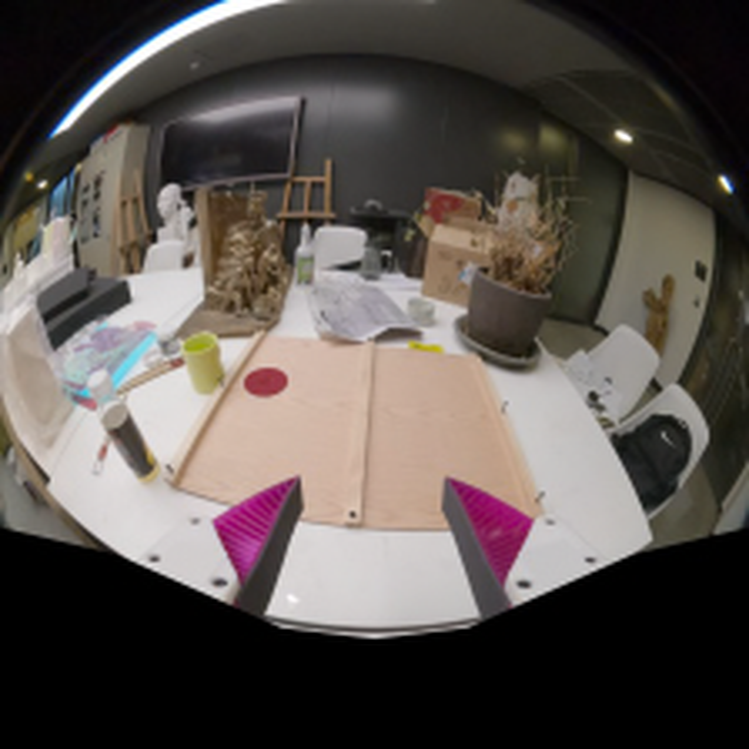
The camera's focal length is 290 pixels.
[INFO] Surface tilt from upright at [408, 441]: 88°
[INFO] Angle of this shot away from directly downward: 54°
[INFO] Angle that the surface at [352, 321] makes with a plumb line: 87°
